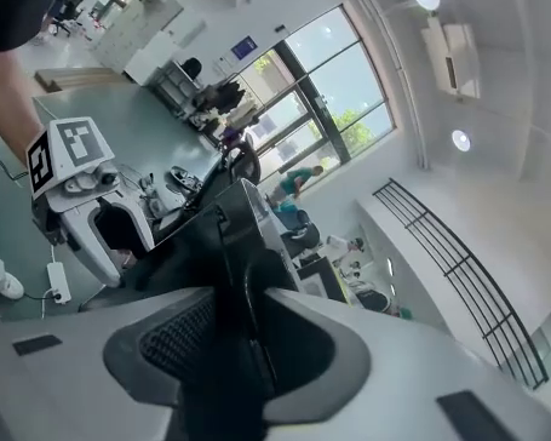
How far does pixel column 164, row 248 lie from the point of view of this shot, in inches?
4.8 in

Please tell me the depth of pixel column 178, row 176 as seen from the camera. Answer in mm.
1964 mm

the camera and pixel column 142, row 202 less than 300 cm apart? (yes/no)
yes

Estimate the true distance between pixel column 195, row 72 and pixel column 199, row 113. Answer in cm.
85.2 cm

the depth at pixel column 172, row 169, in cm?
195.0 cm

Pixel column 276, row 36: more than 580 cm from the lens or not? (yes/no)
no

